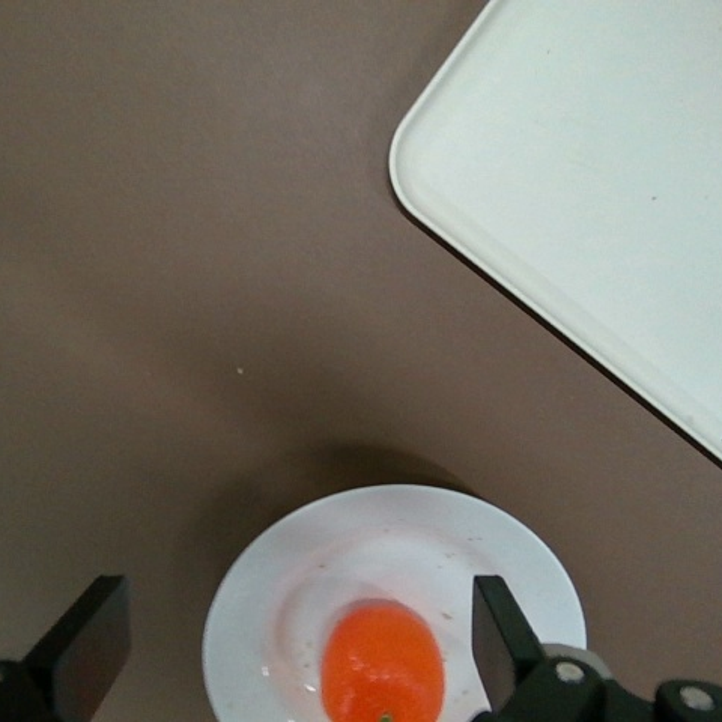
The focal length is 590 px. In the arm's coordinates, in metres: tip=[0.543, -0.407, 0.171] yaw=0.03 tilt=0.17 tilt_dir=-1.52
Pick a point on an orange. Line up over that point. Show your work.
Orange: pixel (381, 662)
Spot straight below the gripper: (319, 393)
Offset right in the image: about 0.032 m
Offset up in the image: about -0.151 m
Image right, in the arm's axes = (cos(yaw), sin(yaw)) = (cos(0.03), sin(0.03)) = (1.000, 0.030)
Image up, in the arm's axes = (-sin(yaw), cos(yaw)) = (-0.030, 1.000)
Move = offset right * image right + offset up * image up = 0.032 * (1.000, 0.030) + (-0.151) * (-0.030, 1.000) = (0.037, -0.150) m
New position = tip + move = (0.543, -0.407) + (0.037, -0.150) = (0.580, -0.557) m
Distance to move = sqrt(0.037^2 + (-0.150)^2) = 0.154 m
Lined up to begin with (within 0.02 m)? 0.154 >= 0.02, so no
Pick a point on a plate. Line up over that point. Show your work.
Plate: pixel (304, 572)
Spot straight below the gripper: (319, 393)
Offset right in the image: about -0.012 m
Offset up in the image: about -0.111 m
Image right, in the arm's axes = (cos(yaw), sin(yaw)) = (cos(0.03), sin(0.03)) = (1.000, 0.030)
Image up, in the arm's axes = (-sin(yaw), cos(yaw)) = (-0.030, 1.000)
Move = offset right * image right + offset up * image up = -0.012 * (1.000, 0.030) + (-0.111) * (-0.030, 1.000) = (-0.009, -0.111) m
New position = tip + move = (0.543, -0.407) + (-0.009, -0.111) = (0.534, -0.518) m
Distance to move = sqrt((-0.009)^2 + (-0.111)^2) = 0.111 m
Lined up to begin with (within 0.02 m)? 0.111 >= 0.02, so no
